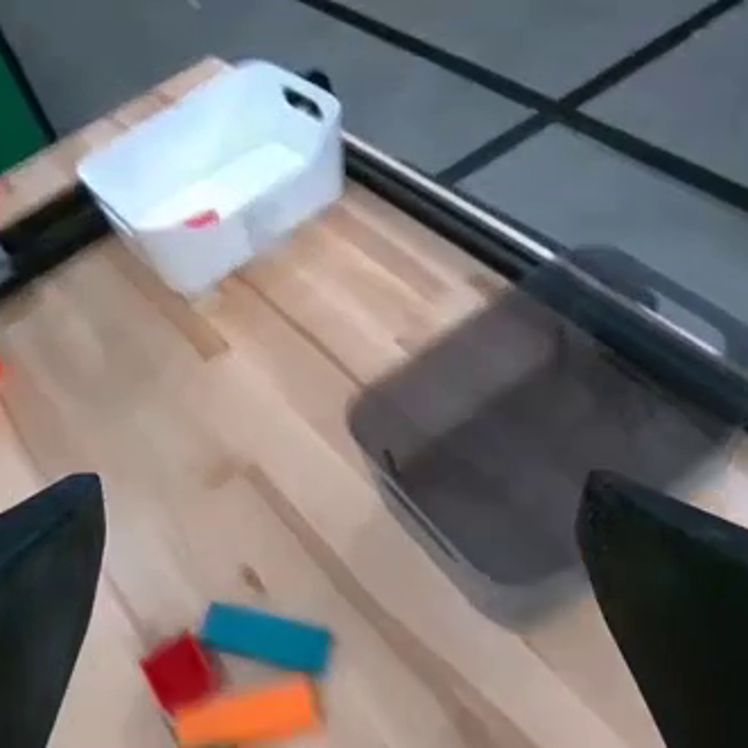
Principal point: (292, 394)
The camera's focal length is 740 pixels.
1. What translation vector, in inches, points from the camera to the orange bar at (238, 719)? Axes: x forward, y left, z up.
(14.9, 1.0, -6.7)
